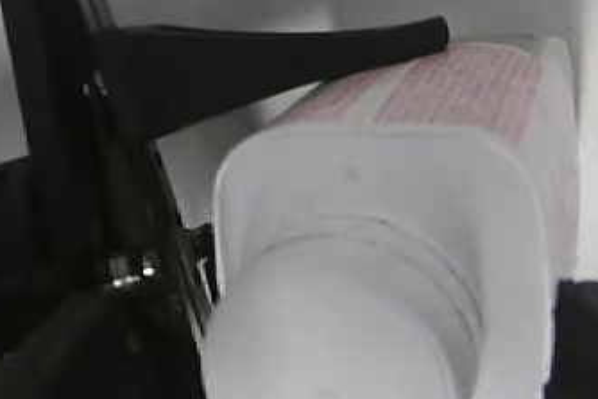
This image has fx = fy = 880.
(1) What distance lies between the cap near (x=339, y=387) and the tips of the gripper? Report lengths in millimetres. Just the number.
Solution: 8
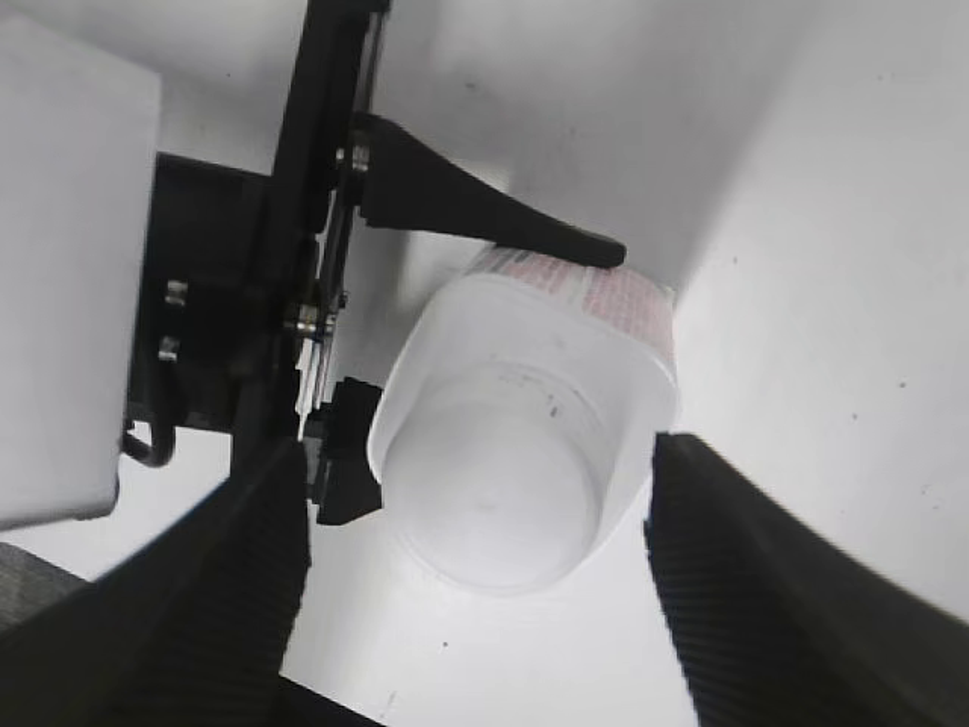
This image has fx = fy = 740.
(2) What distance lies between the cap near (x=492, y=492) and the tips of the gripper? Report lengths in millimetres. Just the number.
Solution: 3
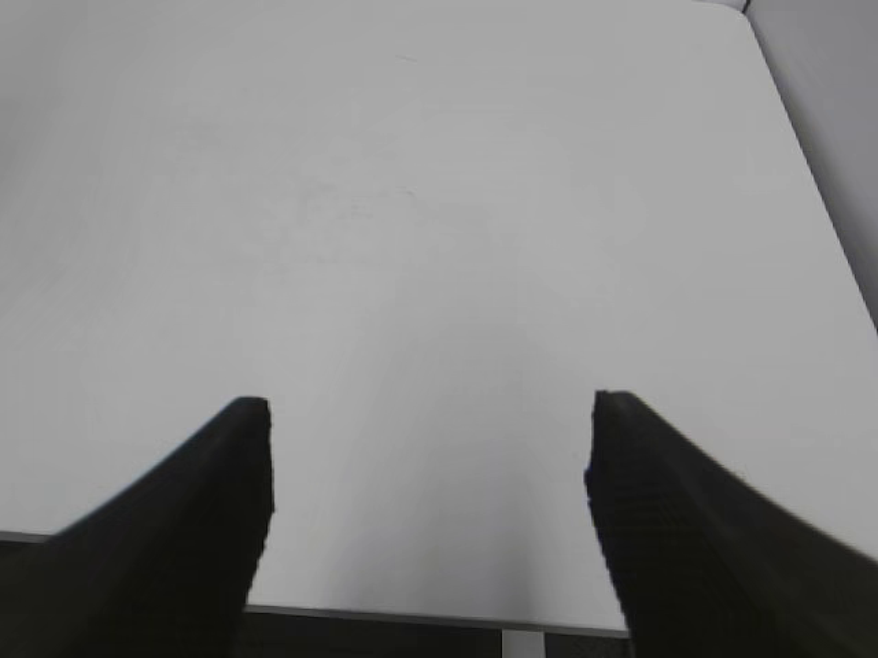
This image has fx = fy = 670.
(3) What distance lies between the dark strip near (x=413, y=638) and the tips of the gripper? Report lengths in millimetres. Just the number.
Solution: 252
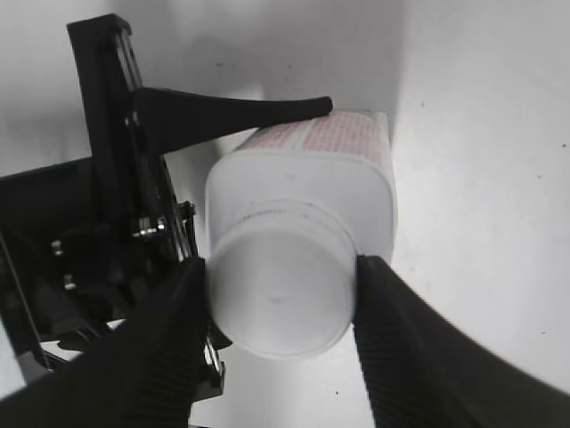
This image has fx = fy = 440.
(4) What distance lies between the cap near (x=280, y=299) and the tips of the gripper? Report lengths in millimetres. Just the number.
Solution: 19
